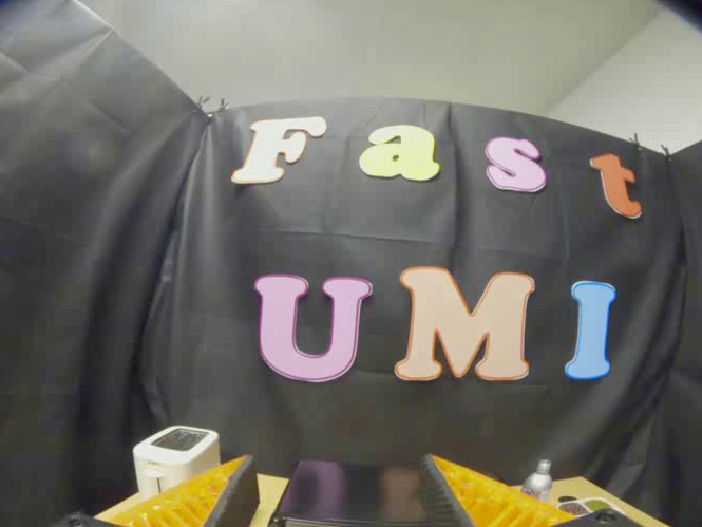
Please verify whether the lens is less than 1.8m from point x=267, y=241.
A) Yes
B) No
A) Yes
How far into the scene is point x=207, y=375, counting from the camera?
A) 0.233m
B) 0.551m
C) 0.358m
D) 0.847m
D) 0.847m
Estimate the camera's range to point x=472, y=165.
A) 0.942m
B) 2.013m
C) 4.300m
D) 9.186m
A) 0.942m
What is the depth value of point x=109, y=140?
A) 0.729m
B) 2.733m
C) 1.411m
A) 0.729m
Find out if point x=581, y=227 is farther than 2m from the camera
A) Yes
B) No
B) No
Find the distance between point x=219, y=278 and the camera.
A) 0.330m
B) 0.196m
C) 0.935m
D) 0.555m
C) 0.935m
